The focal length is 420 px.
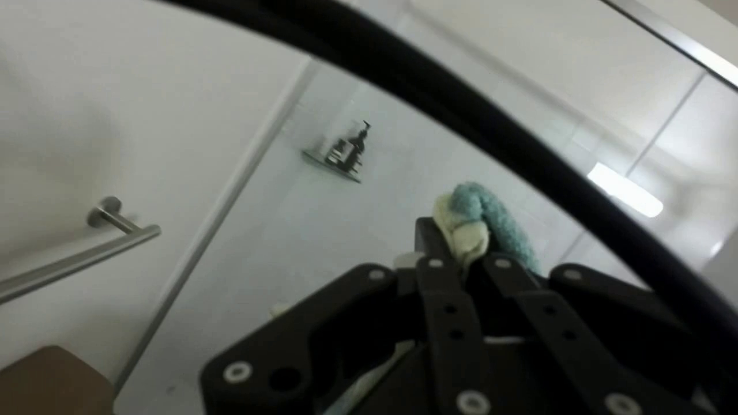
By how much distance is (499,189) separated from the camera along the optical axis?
1654 mm

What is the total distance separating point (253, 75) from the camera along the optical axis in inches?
29.59

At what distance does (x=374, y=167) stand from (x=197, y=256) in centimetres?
83.3

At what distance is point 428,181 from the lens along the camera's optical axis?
1673 mm

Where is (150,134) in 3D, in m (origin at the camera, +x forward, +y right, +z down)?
(0.564, -0.294, -0.100)

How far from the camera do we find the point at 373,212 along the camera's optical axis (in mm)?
1712

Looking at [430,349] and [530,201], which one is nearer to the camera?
[430,349]

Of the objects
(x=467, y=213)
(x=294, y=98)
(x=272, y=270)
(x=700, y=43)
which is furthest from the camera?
(x=272, y=270)

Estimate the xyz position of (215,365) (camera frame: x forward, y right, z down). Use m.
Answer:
(0.088, -0.032, 0.033)

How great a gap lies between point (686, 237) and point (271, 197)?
1.60m

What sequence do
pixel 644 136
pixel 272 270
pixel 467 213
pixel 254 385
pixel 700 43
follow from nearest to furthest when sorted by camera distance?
pixel 254 385
pixel 467 213
pixel 700 43
pixel 644 136
pixel 272 270

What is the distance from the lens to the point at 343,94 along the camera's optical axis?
1.58 m

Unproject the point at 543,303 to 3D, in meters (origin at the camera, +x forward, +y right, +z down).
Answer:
(0.103, 0.042, 0.023)

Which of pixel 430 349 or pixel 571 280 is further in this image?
pixel 571 280

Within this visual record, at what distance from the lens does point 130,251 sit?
2.366 ft

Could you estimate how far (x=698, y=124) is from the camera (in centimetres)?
150.7

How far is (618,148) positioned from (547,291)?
1.66 metres

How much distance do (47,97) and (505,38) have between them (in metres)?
1.40

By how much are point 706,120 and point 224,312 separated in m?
2.00

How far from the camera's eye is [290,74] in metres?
0.92

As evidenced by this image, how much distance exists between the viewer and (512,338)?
10.4 centimetres

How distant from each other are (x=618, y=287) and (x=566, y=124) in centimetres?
156.3

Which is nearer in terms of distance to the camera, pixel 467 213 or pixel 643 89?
pixel 467 213
